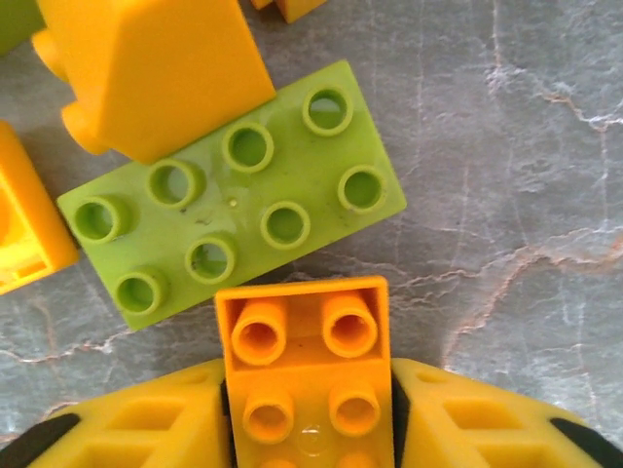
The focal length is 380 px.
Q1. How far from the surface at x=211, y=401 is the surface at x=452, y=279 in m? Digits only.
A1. 0.059

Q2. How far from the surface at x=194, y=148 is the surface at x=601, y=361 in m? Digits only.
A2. 0.109

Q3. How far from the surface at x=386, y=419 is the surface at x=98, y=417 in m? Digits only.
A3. 0.052

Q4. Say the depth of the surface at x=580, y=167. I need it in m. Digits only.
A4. 0.086

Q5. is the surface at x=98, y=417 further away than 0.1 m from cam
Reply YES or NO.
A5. NO

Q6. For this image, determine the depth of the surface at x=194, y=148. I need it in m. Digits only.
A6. 0.073

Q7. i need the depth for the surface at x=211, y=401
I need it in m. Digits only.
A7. 0.070

